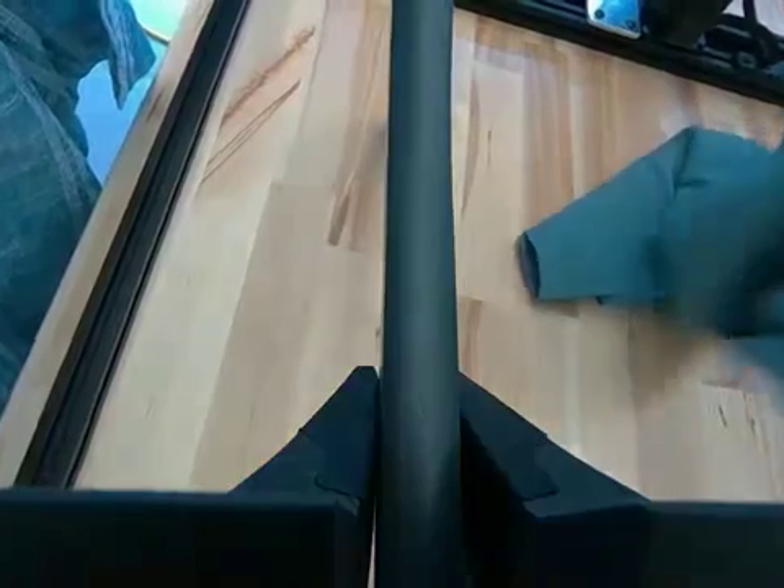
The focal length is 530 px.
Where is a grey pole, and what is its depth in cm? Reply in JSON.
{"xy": [418, 508], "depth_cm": 7.3}
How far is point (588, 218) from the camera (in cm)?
34.9
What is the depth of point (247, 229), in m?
0.337
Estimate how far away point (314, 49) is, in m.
0.408
